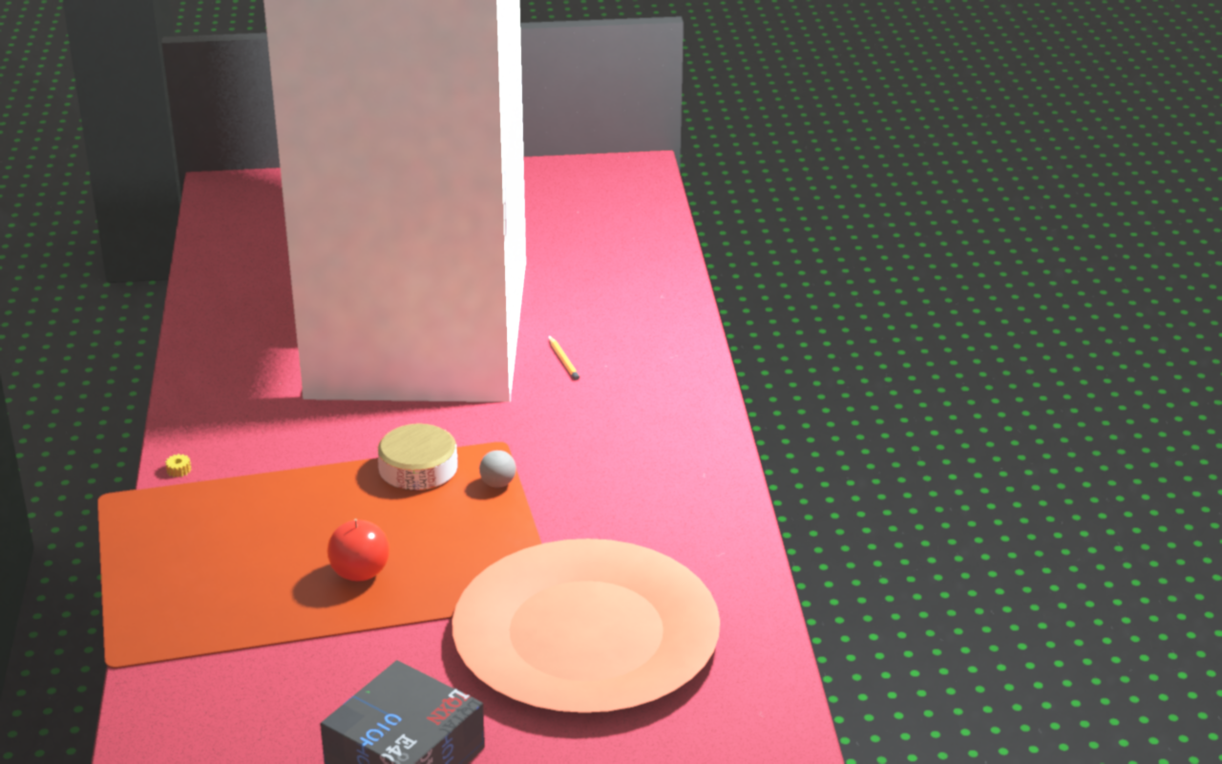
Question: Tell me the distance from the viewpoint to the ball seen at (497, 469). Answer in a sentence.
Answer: In this image, the depth of the ball seen at (497, 469) is roughly 217cm.

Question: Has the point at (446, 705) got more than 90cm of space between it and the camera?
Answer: yes

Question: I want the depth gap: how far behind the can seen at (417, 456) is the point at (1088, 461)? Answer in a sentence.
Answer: From the viewpoint, the point at (1088, 461) is farther than the can seen at (417, 456) by approximately 117cm.

